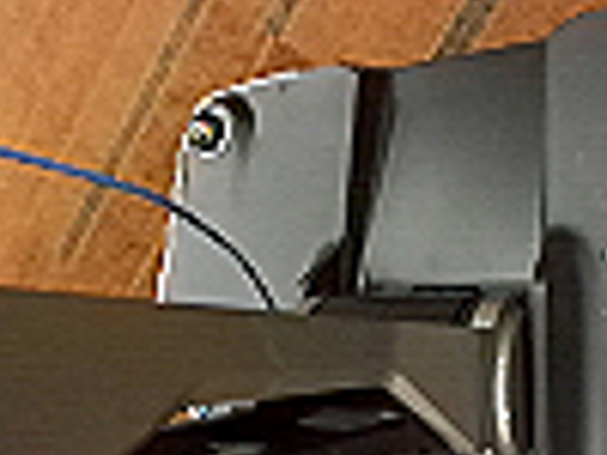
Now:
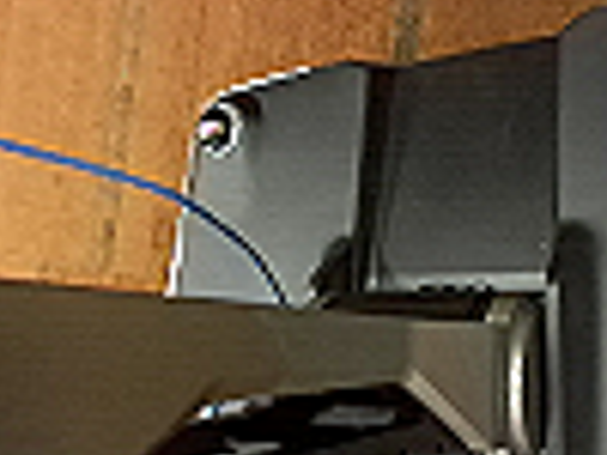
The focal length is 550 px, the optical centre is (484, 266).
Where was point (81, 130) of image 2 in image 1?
out of view
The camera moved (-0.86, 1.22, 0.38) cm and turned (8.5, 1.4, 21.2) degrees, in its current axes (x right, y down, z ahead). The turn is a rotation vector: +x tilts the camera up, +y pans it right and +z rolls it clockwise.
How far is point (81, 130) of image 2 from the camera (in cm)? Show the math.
Match in image 1: out of view, so can't triangulate
Depth ≈ 110.2 cm
